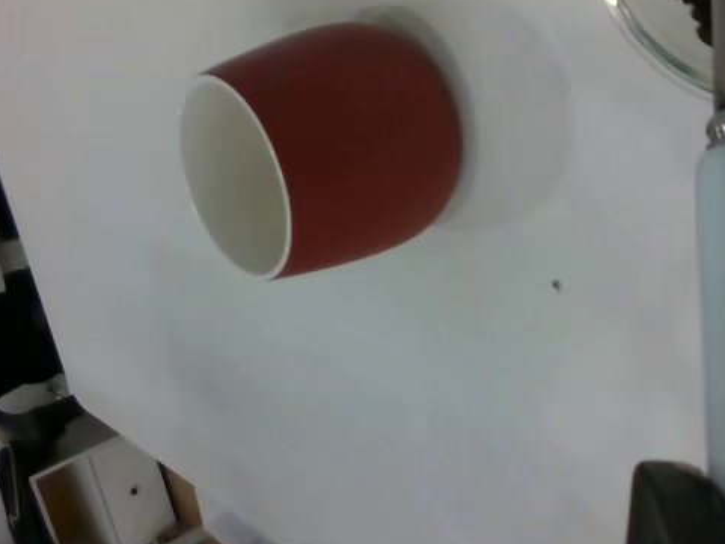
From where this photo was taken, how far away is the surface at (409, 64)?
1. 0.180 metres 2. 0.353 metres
2. 0.353 metres
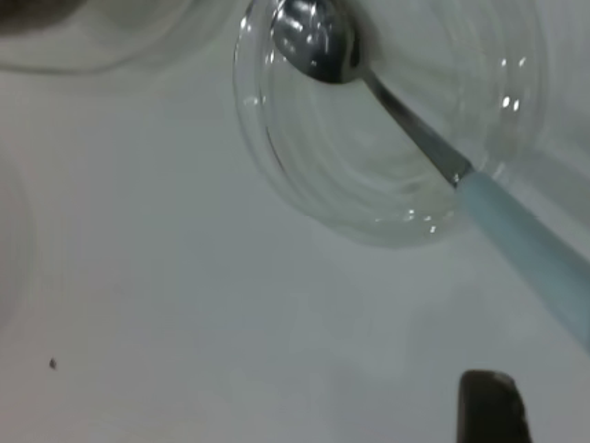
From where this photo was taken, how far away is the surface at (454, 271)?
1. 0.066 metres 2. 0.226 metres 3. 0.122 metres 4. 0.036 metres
2. 0.226 metres
